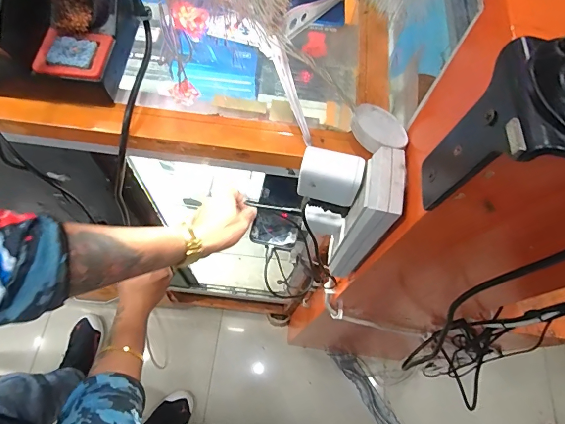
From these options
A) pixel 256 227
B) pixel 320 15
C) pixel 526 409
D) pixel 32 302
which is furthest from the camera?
pixel 526 409

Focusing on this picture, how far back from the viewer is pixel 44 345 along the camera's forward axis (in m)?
1.245

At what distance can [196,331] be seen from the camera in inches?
52.23

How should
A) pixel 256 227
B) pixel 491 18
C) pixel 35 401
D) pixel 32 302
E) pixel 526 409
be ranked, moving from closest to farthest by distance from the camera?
1. pixel 491 18
2. pixel 32 302
3. pixel 256 227
4. pixel 35 401
5. pixel 526 409

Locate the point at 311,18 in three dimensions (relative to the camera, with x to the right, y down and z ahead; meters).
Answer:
(0.033, -0.221, 0.426)

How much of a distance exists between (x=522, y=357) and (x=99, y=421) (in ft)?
4.901

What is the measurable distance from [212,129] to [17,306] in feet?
0.778

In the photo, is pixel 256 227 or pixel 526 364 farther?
pixel 526 364

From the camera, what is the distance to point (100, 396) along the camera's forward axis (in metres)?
0.420

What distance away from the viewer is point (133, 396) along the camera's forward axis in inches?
17.48

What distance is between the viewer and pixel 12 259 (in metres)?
0.315

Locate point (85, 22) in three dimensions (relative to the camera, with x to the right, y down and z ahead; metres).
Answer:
(-0.189, -0.183, 0.359)

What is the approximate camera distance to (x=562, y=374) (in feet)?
4.257

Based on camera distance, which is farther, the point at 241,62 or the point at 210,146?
the point at 241,62

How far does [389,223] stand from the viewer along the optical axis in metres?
0.322

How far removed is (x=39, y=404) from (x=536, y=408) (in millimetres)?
1497

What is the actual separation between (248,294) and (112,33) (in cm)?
82.8

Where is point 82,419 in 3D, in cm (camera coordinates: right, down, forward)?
(-21.5, 22.3, 40.1)

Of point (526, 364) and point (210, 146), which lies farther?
point (526, 364)

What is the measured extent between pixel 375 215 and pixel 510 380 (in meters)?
1.426

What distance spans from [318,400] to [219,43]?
45.29 inches

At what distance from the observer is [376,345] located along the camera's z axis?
1.304 meters

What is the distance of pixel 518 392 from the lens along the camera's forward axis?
1.333m
